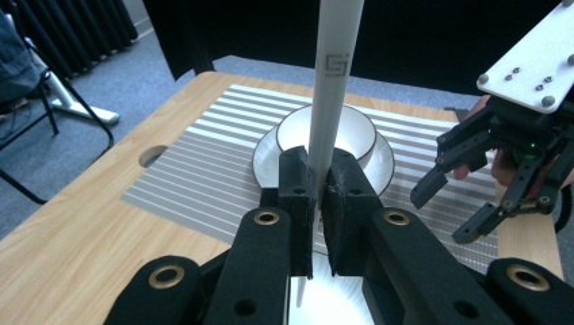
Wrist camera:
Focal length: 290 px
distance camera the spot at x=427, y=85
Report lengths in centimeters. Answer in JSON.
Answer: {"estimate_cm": 127.4}
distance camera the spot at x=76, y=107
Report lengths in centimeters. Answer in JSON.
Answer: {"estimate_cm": 162.5}
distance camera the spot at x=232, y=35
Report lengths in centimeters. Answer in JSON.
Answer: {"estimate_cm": 151.4}
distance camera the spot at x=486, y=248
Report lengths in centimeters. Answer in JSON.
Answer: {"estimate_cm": 30.5}
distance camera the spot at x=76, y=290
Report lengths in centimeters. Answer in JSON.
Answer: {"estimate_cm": 31.3}
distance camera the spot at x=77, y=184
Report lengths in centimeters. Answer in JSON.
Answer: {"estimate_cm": 42.2}
